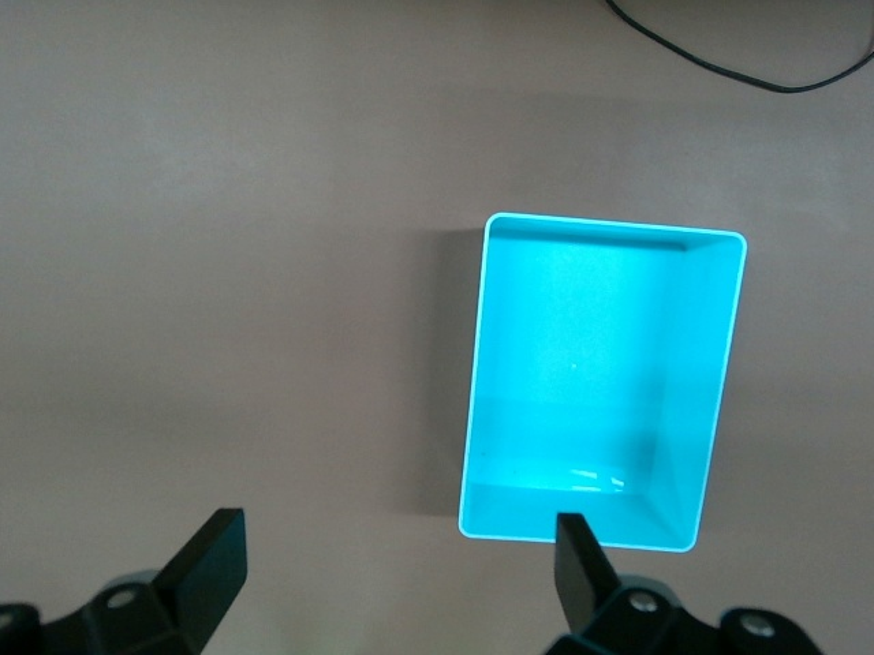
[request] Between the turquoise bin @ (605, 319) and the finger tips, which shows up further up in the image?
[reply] In the image, the turquoise bin @ (605, 319) appears further up.
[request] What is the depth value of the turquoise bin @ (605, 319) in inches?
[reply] The camera is 22.1 in from the turquoise bin.
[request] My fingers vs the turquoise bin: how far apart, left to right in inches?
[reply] 7.5 in to the right to line up with the turquoise bin.
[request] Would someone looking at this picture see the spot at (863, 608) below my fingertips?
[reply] Yes.
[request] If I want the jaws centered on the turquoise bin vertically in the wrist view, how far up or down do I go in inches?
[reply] Move 0.9 in up.
